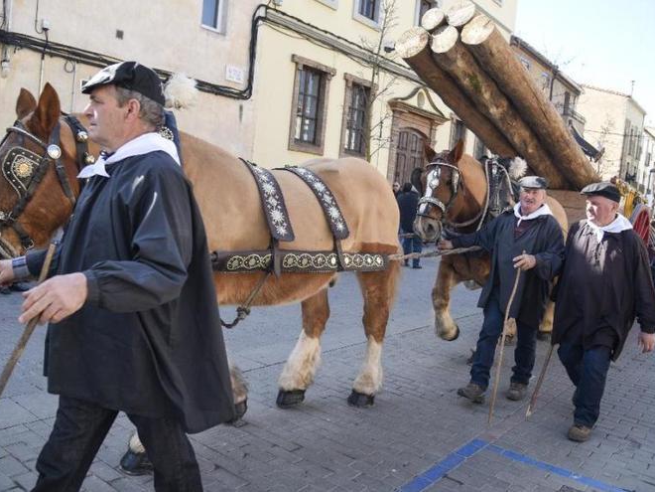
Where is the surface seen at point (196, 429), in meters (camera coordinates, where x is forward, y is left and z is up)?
(2.12, 0.46, -0.64)

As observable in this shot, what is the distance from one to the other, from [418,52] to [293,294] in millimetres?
2869

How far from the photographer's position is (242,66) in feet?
45.5

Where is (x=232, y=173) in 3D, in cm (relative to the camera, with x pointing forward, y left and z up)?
(336, 53, 40)

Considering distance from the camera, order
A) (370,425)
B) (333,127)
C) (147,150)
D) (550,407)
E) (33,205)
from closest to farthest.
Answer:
(147,150), (33,205), (370,425), (550,407), (333,127)

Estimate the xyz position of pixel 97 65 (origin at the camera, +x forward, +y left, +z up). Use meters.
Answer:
(11.18, 4.25, 3.34)

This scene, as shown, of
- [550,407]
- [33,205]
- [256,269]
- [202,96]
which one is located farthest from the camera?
[202,96]

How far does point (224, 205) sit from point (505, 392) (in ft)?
11.3

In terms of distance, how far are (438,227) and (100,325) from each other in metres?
4.04

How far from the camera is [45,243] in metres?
2.99

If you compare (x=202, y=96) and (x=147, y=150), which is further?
(x=202, y=96)

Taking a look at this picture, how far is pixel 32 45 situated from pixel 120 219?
9709 mm

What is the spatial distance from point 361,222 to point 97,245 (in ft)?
8.87

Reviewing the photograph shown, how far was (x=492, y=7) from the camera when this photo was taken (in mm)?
22207

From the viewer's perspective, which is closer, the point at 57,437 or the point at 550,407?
the point at 57,437

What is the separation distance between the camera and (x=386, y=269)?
188 inches

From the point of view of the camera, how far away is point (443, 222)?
5904 mm

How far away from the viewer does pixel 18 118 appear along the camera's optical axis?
120 inches

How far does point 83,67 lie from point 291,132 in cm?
560

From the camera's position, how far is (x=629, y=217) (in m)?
8.36

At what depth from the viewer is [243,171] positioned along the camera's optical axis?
3.48 metres

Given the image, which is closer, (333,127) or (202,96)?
(202,96)

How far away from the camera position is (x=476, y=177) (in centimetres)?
606
